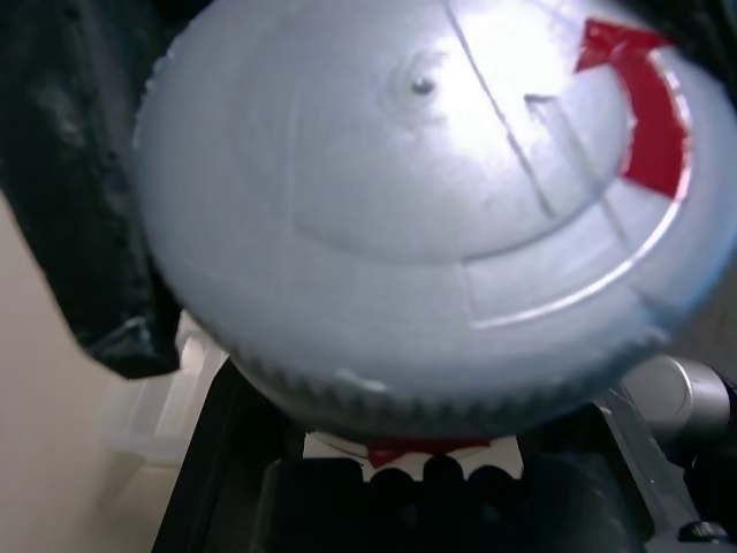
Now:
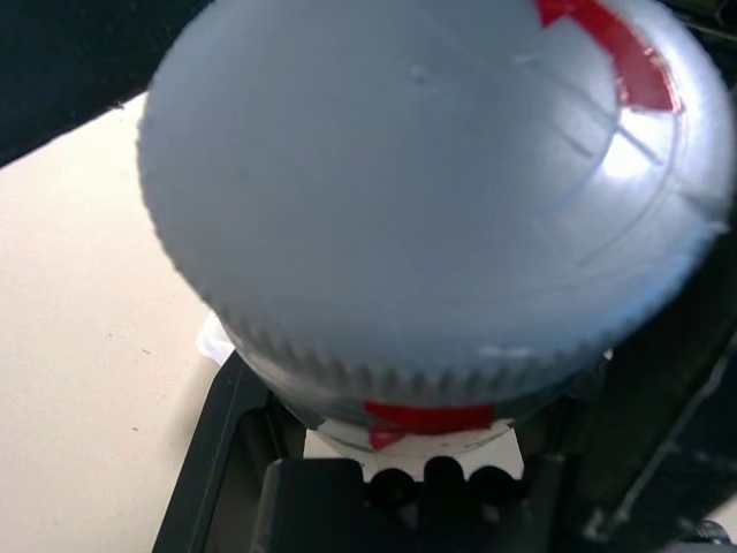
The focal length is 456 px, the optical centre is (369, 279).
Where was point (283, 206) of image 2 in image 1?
out of view
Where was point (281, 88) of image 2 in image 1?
out of view
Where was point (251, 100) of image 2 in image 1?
out of view
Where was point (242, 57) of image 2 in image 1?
out of view
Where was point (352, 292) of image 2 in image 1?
out of view
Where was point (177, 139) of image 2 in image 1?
out of view
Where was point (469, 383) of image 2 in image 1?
on the gripper
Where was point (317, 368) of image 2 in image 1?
on the gripper
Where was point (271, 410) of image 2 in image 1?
on the gripper
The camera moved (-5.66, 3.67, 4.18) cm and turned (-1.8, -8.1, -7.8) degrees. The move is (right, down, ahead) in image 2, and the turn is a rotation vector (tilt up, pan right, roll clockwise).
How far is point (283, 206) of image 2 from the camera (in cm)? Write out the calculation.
In image 1: out of view, so can't triangulate
Estimated depth ≈ 4.9 cm
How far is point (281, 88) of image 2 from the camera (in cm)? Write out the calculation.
In image 1: out of view, so can't triangulate
Estimated depth ≈ 5.3 cm
